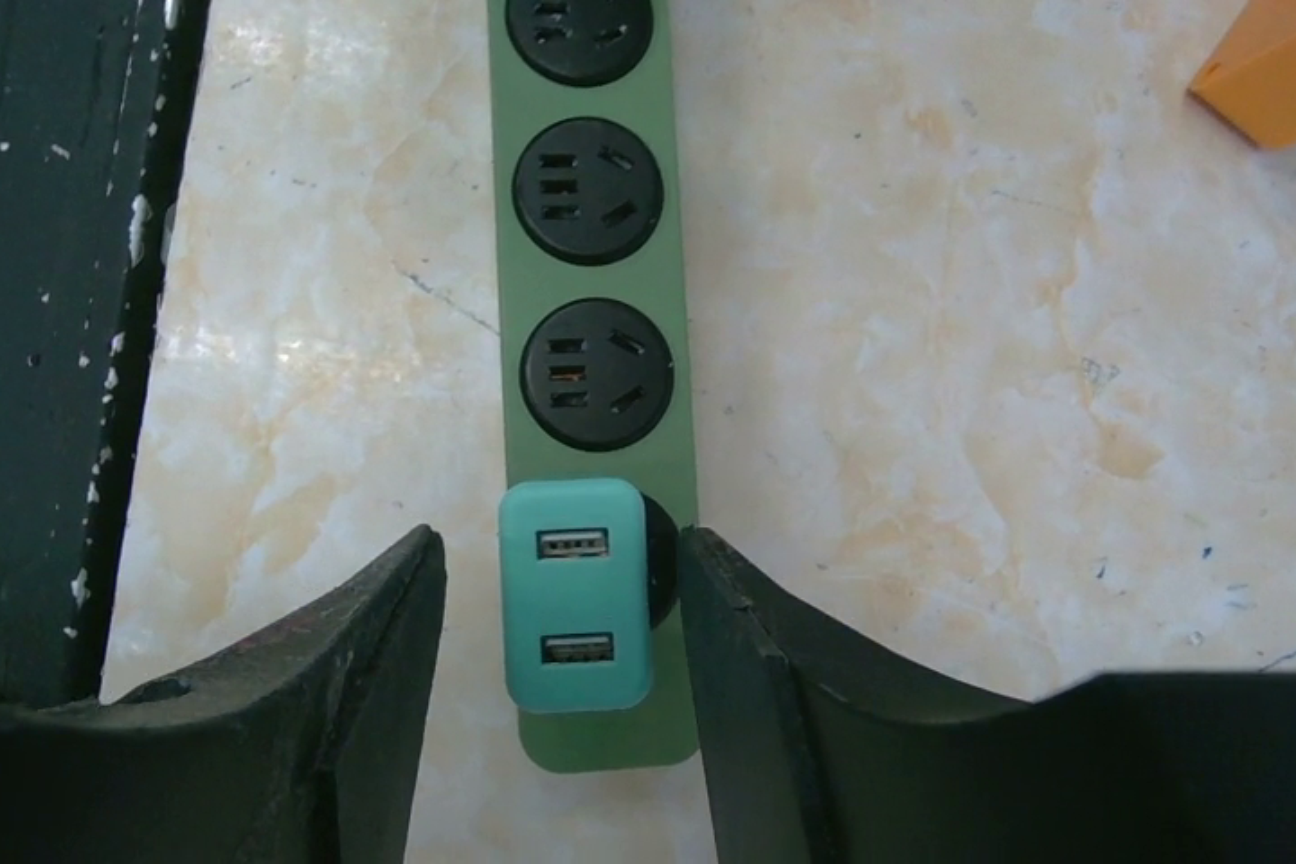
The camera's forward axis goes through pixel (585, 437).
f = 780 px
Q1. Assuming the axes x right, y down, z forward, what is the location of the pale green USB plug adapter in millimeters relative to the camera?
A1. [-2, 14, 134]

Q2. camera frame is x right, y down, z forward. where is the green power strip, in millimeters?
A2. [13, 70, 181]

